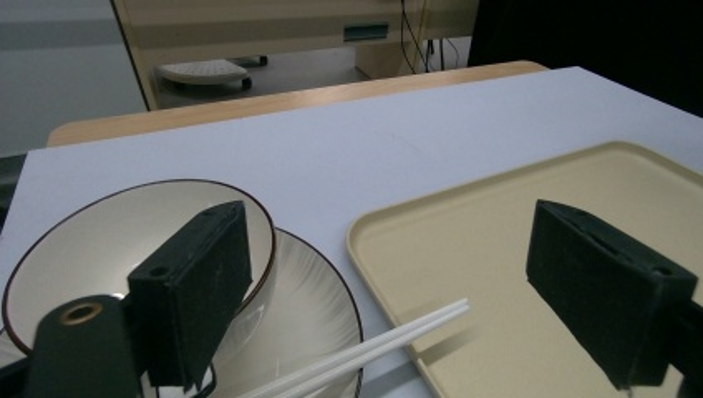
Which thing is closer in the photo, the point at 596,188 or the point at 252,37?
the point at 596,188

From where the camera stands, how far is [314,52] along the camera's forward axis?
2290 mm

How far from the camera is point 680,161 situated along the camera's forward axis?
0.410 meters

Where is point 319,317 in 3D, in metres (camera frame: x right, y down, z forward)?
(-0.020, 0.072, 0.218)

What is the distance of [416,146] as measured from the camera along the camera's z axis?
39.8 cm

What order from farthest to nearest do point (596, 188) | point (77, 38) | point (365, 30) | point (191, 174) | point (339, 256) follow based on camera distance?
point (365, 30)
point (77, 38)
point (596, 188)
point (191, 174)
point (339, 256)

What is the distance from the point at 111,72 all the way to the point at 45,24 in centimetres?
19.1

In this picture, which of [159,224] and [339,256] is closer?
[159,224]

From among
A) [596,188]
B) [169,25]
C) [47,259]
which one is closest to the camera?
[47,259]

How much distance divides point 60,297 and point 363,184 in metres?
0.234

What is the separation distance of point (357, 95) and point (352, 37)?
113.5cm

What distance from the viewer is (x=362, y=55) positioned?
2.074 meters

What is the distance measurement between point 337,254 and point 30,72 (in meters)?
1.306

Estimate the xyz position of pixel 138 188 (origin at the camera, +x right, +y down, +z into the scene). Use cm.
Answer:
(-12.4, -0.6, 20.8)

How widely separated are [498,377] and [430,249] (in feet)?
0.328

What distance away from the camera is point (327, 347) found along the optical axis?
204mm

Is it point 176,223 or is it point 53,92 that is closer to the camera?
point 176,223

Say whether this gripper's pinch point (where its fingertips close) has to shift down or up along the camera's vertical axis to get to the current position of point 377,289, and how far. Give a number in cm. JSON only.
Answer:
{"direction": "down", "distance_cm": 5.4}

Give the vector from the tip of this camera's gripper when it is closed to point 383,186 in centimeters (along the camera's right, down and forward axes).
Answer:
(2.1, -1.9, 22.6)

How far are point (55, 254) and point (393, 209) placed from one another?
22.1 cm

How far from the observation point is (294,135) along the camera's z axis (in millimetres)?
399

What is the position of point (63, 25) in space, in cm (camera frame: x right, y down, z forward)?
(-84.3, -50.8, 104.5)

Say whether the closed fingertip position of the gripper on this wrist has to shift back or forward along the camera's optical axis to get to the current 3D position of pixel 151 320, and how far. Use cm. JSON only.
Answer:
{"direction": "back", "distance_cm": 5.1}

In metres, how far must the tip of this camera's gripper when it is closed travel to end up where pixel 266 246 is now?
0.094

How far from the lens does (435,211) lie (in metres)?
0.314

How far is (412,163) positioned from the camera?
1.221ft

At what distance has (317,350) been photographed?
0.204 m
